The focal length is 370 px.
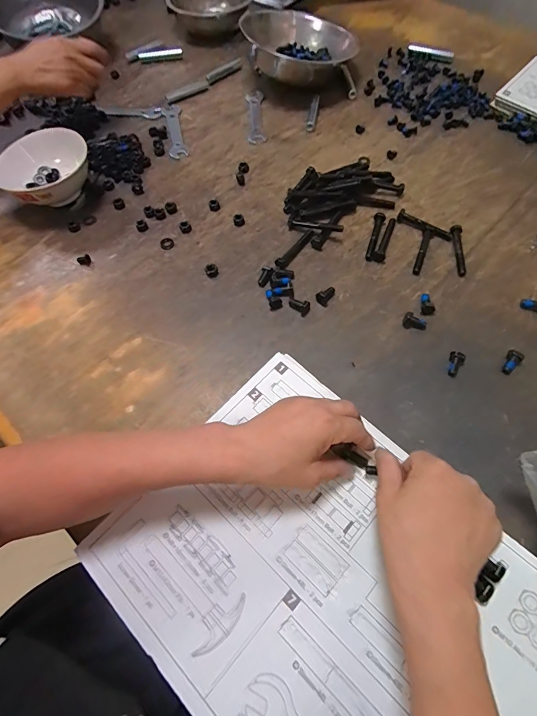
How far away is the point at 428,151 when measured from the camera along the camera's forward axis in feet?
2.107

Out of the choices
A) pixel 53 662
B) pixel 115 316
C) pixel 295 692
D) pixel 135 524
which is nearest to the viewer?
pixel 53 662

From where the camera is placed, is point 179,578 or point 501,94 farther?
point 501,94

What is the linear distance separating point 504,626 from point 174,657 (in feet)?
0.892

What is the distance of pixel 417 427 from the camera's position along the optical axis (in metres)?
0.405

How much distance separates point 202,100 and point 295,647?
86.0 cm

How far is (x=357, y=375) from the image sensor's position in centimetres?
44.0

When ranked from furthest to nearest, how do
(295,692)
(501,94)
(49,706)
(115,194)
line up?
(501,94) → (115,194) → (295,692) → (49,706)

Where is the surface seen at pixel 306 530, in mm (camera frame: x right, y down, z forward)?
(35, 161, 349)

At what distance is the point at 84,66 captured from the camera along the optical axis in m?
0.612

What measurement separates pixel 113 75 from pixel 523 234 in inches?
33.06

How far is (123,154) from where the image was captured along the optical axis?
63.4 centimetres

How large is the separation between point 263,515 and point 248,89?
0.788m

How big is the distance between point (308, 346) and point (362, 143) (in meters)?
0.426

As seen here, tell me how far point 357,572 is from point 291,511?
0.249ft

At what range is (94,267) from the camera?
1.732 feet

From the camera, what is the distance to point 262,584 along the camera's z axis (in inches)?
12.94

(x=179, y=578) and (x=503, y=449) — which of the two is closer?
(x=179, y=578)

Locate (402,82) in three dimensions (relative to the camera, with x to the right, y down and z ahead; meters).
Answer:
(0.261, -0.537, 0.731)

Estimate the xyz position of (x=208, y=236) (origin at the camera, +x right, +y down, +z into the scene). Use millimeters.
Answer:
(-89, -180, 554)

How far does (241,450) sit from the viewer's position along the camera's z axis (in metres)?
0.302

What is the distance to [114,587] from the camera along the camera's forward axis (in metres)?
0.330

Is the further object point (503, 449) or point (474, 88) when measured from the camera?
point (474, 88)
